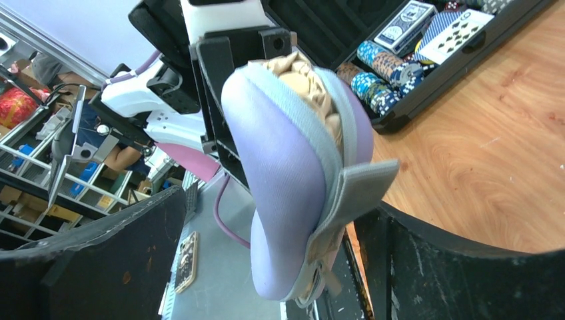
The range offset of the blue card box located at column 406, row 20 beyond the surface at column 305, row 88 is 372 millimetres.
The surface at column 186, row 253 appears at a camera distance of 730 millimetres.
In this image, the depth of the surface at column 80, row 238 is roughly 81 millimetres.
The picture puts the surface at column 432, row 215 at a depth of 337 millimetres.
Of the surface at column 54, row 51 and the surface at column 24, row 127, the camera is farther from the surface at column 24, row 127.
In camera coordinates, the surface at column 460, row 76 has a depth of 399 millimetres.
